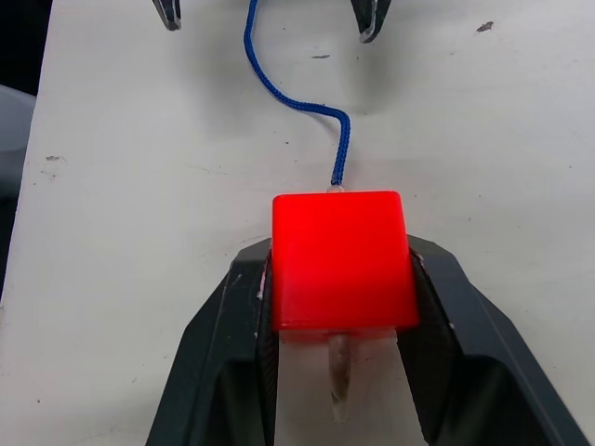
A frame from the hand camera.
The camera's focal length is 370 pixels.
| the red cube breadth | 1.1 in. |
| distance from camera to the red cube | 3.0 in. |
